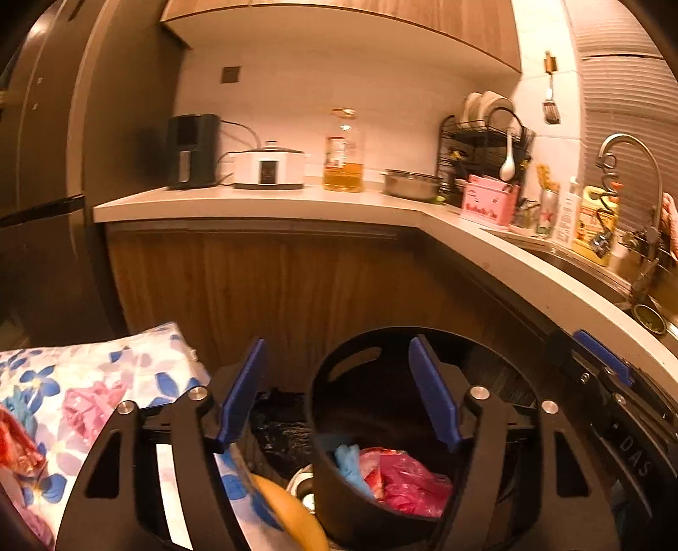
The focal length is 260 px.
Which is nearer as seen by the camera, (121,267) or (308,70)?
(121,267)

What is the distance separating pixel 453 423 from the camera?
0.068m

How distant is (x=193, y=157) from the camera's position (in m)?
0.789

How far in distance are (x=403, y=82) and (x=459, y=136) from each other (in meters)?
0.383

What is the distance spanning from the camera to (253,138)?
1011mm

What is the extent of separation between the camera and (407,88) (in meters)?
1.004

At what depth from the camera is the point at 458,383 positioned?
0.277 feet

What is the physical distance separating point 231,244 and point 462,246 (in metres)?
0.564

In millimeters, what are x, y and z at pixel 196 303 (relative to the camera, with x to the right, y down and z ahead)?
(-427, 78, 712)

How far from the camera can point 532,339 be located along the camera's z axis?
0.309 meters

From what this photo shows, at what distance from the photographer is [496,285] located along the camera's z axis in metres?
0.408

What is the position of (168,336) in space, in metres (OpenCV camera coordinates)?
(-0.263, 0.092, 0.340)

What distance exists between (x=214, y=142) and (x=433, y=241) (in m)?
0.892

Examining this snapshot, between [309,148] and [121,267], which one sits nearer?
[121,267]

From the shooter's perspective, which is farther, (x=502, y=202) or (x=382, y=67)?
(x=382, y=67)

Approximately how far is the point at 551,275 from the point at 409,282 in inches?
19.53

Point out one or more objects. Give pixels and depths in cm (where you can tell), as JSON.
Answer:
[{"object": "pink bag", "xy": [403, 479], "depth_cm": 26.4}, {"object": "floral cloth", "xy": [106, 382]}]

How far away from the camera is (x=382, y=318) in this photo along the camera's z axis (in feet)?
2.705
